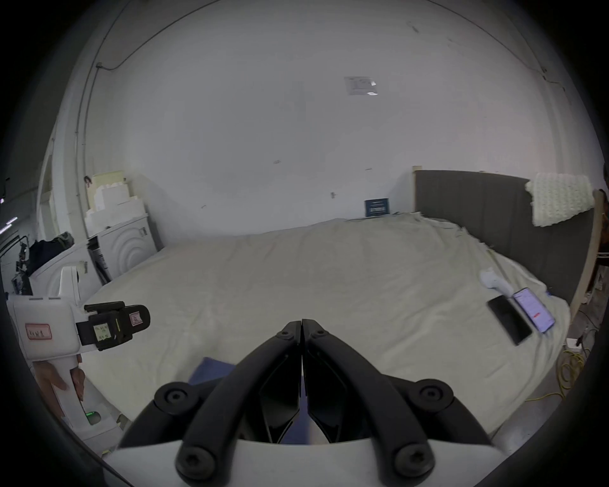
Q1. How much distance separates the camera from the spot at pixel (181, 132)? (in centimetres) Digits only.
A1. 103.8

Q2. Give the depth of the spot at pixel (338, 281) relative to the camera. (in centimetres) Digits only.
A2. 53.2

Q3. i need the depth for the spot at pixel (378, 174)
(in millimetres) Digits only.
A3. 1127

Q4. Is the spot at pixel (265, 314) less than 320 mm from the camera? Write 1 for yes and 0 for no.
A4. 0

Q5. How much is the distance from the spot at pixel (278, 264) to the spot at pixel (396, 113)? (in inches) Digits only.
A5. 50.4

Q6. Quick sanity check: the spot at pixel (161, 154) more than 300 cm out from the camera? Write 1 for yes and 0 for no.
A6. 0

